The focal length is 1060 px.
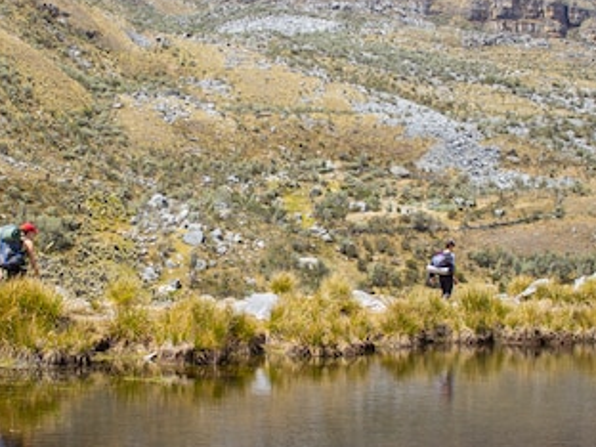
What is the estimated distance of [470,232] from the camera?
48387mm

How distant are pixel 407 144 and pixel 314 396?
52987mm

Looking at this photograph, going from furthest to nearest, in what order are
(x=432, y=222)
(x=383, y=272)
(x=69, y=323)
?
(x=432, y=222) → (x=383, y=272) → (x=69, y=323)

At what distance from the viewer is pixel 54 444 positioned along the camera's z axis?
12.7 metres

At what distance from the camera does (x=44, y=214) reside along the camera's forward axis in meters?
40.5

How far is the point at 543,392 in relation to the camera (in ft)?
55.7

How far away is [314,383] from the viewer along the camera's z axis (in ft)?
58.4

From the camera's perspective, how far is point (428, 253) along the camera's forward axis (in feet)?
145

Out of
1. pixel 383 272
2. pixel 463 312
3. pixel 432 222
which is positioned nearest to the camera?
pixel 463 312

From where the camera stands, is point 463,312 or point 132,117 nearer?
point 463,312

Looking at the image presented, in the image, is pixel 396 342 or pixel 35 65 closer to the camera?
pixel 396 342

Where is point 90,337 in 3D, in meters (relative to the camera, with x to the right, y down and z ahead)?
(-3.79, 2.08, 19.27)

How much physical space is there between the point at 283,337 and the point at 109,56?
56.9 m

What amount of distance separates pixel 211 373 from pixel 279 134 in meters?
47.2

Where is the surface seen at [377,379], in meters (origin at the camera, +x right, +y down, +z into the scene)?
(1.33, 2.63, 18.21)

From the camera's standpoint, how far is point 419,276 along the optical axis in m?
40.3

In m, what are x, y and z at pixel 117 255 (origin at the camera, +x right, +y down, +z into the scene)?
(-6.60, 1.16, 38.46)

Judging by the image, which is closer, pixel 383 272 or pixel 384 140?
pixel 383 272

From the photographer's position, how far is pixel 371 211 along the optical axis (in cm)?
5160

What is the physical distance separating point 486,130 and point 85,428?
209 feet

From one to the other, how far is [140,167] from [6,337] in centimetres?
3536

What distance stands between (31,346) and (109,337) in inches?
71.1

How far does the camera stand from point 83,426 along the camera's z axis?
13.7m
